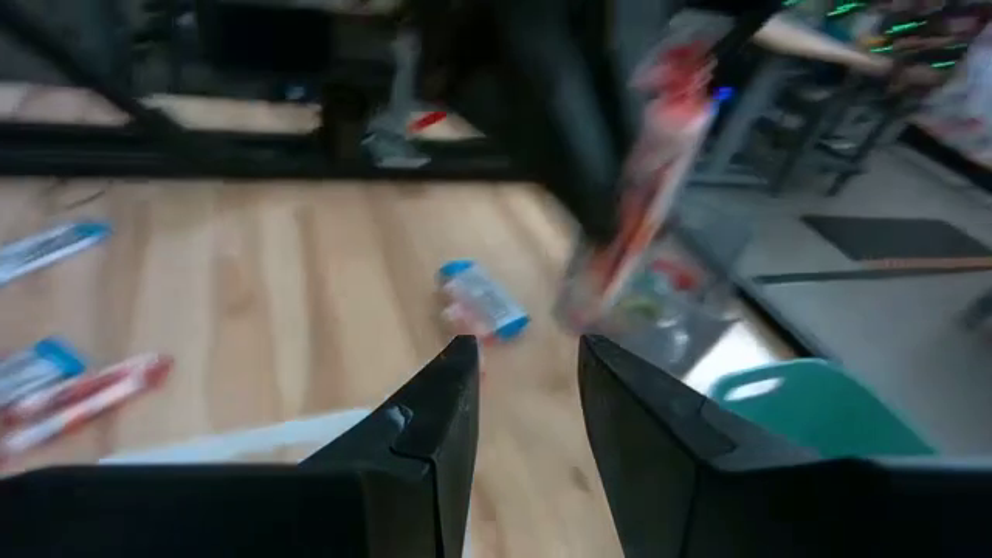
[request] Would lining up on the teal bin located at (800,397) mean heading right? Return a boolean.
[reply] True
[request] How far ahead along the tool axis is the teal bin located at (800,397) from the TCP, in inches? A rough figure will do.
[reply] 8 inches.
